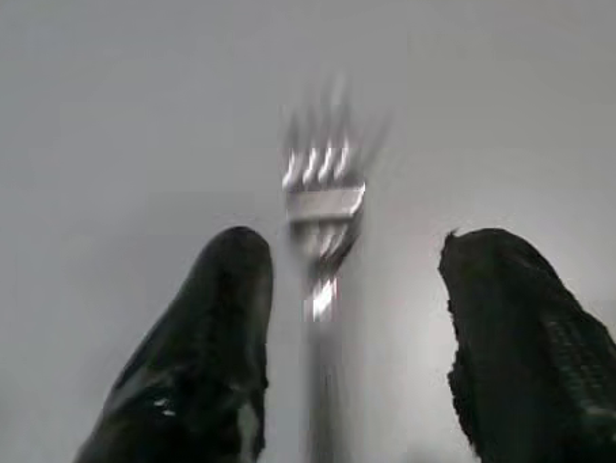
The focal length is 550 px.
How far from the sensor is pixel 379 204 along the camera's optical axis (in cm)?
17.6

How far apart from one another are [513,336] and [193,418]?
1.61 inches

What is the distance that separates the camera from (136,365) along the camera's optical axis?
0.228ft

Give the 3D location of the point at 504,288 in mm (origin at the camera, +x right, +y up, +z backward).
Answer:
(27, -8, -76)

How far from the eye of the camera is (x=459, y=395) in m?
0.121

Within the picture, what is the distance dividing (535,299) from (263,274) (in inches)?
1.58

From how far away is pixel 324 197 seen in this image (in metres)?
0.182

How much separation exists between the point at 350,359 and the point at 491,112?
0.108 m

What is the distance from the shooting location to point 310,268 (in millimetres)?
166

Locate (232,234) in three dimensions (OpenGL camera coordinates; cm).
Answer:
(-1.3, 0.0, -9.4)

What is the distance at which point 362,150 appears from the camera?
0.629ft

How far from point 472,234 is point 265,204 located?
97mm

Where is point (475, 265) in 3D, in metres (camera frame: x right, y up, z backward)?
(0.026, -0.005, -0.086)

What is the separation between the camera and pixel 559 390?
0.205ft

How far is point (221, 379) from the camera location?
67 millimetres

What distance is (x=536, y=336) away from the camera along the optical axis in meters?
0.068
